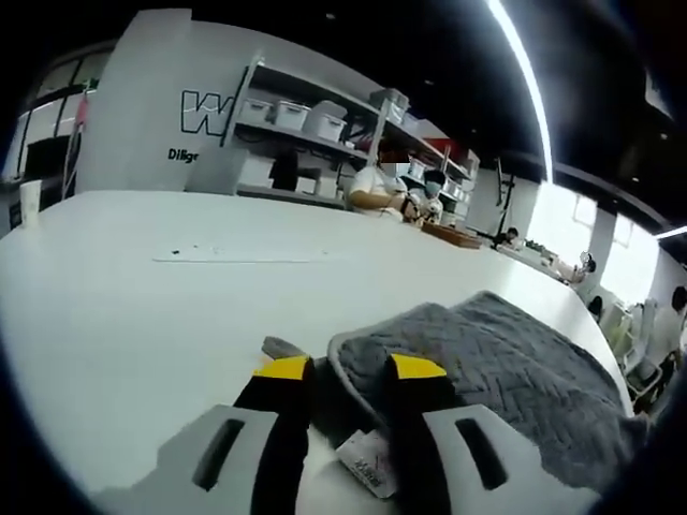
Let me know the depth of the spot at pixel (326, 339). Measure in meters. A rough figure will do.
0.17

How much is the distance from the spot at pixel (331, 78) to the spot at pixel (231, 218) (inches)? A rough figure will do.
115

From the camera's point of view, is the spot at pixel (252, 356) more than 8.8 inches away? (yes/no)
No.

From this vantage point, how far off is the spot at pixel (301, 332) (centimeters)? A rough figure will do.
17

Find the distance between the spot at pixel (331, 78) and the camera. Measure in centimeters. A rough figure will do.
229

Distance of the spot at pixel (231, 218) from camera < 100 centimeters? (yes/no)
Yes.

